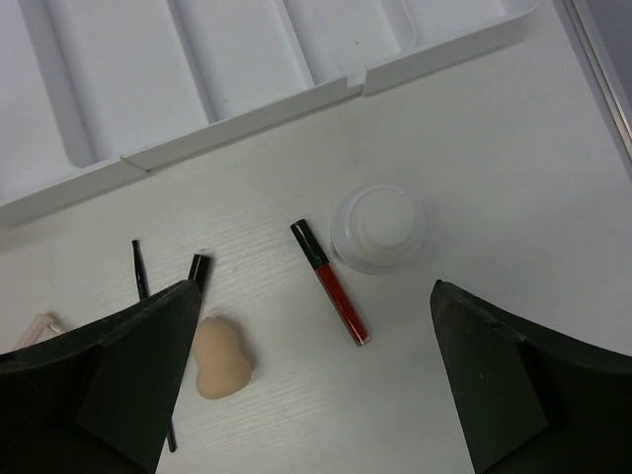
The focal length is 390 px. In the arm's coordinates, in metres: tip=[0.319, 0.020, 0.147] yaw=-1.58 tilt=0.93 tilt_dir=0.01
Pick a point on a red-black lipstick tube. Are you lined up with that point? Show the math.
Red-black lipstick tube: at (301, 231)
Going straight down, the gripper lands at: (320, 278)
Gap right in the picture: about -0.013 m
Gap up in the picture: about 0.035 m
Picture right, in the arm's axes = (cos(yaw), sin(yaw)) = (cos(-1.58), sin(-1.58)) = (-0.009, -1.000)
Picture up, in the arm's axes = (-sin(yaw), cos(yaw)) = (1.000, -0.009)
Move = gap right * picture right + gap up * picture up = -0.013 * (-0.009, -1.000) + 0.035 * (1.000, -0.009) = (0.035, 0.013) m
New position = tip + move = (0.319, 0.020) + (0.035, 0.013) = (0.354, 0.033) m
Length of the move = sqrt(0.035^2 + 0.013^2) = 0.037 m
Lined up (within 0.02 m)? 0.037 >= 0.02, so no
